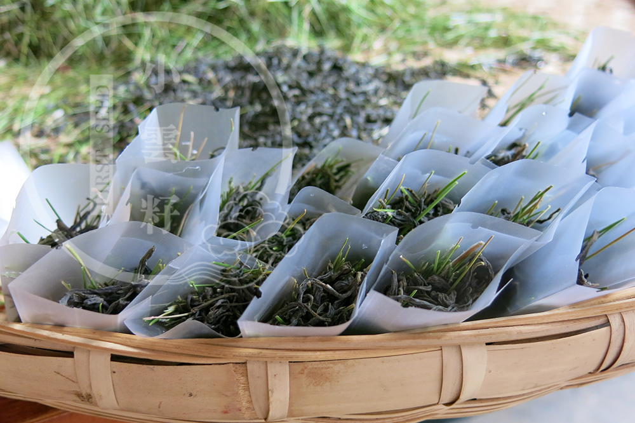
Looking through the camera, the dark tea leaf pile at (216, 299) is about 37.7 cm away.
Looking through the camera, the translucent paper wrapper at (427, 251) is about 39.5 cm away.
